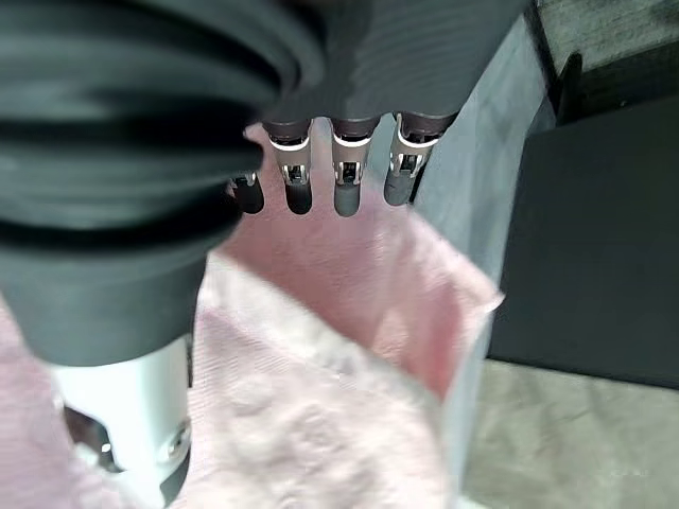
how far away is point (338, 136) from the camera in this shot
5.1 in.
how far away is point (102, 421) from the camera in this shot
2.5 in.
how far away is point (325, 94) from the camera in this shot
3.6 in.
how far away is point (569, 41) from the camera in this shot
24.4 in.
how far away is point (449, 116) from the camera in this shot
4.3 in.
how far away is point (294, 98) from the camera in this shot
3.4 in.
